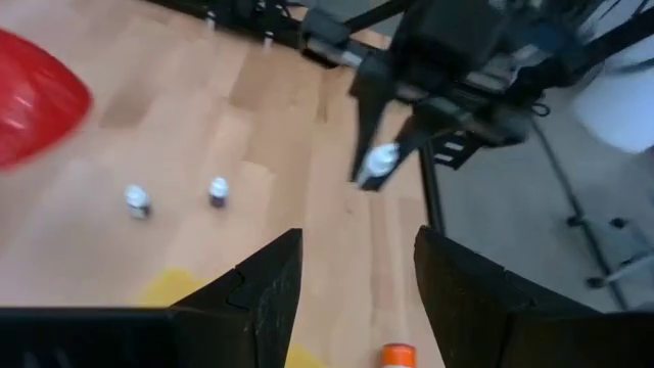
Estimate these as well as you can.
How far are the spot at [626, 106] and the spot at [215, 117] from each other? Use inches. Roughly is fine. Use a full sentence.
A straight line from the spot at [626, 106] to the spot at [215, 117] would be 135 in long.

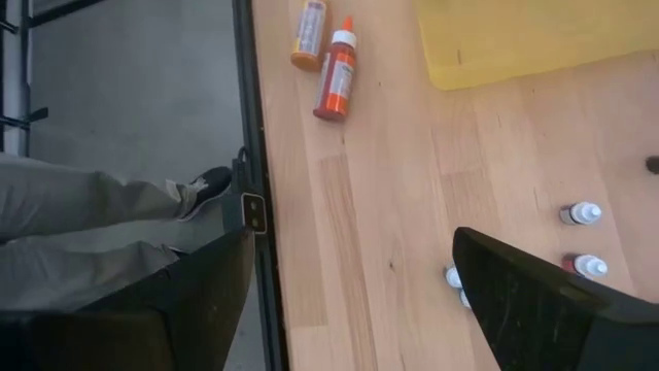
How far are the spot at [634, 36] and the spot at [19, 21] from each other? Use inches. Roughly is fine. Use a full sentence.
A straight line from the spot at [634, 36] to the spot at [19, 21] would be 94 in long.

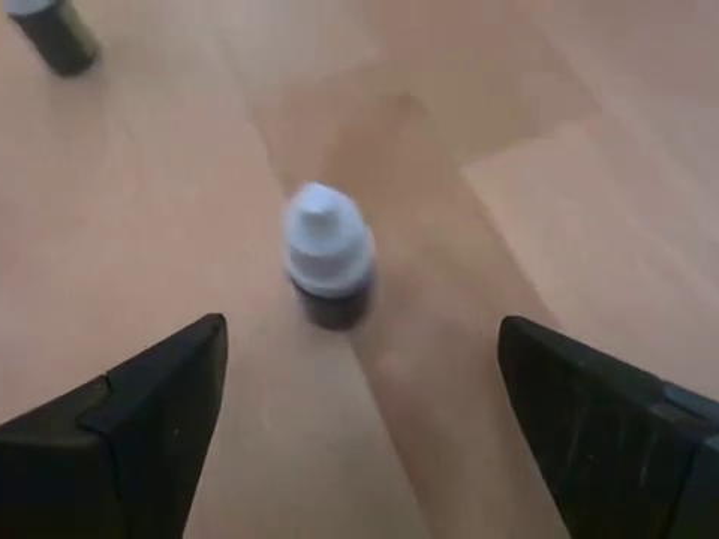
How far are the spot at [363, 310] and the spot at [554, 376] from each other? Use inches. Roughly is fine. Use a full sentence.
A straight line from the spot at [363, 310] to the spot at [554, 376] would be 2 in long.

